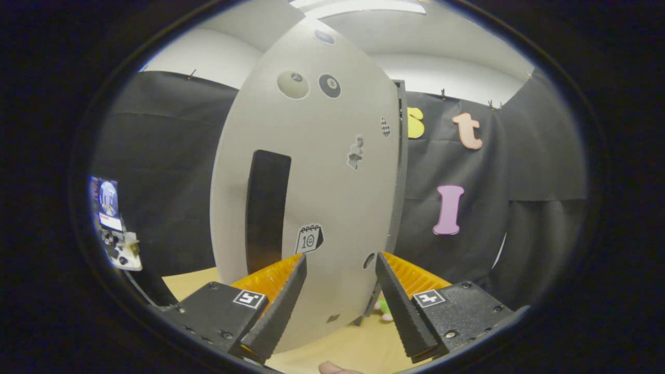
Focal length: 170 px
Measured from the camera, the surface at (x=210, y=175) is 91 cm away.
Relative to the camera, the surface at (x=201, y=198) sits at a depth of 87 cm.
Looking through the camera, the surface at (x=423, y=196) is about 84 cm away.
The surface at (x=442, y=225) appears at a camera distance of 78 cm.
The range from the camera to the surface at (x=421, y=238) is 82 cm.
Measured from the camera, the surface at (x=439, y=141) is 81 cm away.
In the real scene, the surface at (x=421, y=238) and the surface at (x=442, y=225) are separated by 14 cm, point to point.
